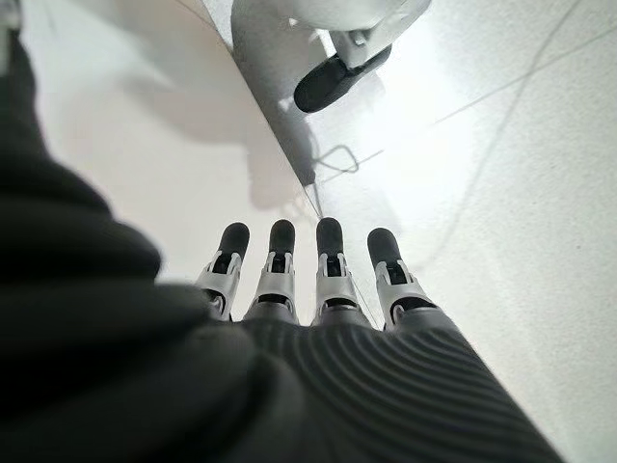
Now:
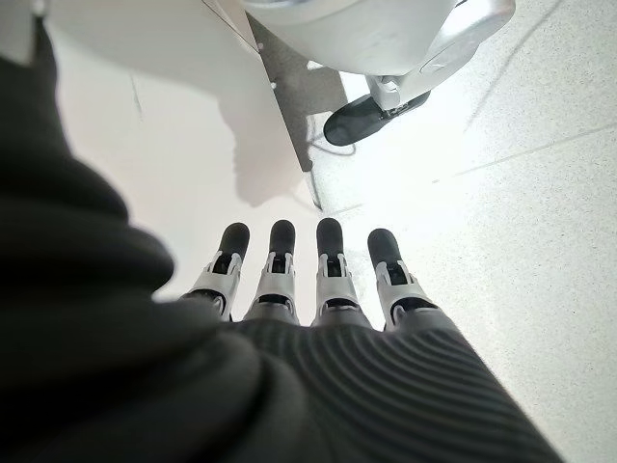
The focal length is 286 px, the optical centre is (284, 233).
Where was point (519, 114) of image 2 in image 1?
[485, 51]
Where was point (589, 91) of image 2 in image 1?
[551, 16]
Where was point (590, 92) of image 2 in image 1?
[553, 16]
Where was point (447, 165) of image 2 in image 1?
[422, 116]
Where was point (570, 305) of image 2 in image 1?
[574, 239]
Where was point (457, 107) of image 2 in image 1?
[422, 55]
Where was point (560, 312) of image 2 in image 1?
[565, 248]
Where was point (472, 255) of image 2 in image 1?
[463, 203]
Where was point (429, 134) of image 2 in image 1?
[399, 88]
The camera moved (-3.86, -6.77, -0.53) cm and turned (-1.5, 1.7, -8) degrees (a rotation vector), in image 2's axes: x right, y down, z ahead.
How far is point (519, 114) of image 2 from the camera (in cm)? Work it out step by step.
Match in image 1: (485, 51)
Lens distortion: small
With the camera's turn undone = (485, 51) rotated by (1.5, -1.7, 8) degrees = (499, 74)
Parallax in y = 74 - 114 = -40 px
Pixels from centre = 74 - 233 = -159 px
Depth = (focal length * move down - pixels from centre * move ahead) / parallax = (286 * (-6.77) - (-159) * (-0.53)) / (-40) = (-1936.22 - 84.27) / (-40) = -2020.49 / (-40) = 50.5 cm
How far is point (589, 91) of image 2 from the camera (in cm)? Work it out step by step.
Match in image 1: (551, 16)
Lens distortion: too large to triangulate
Estimated depth ~ 46.8 cm
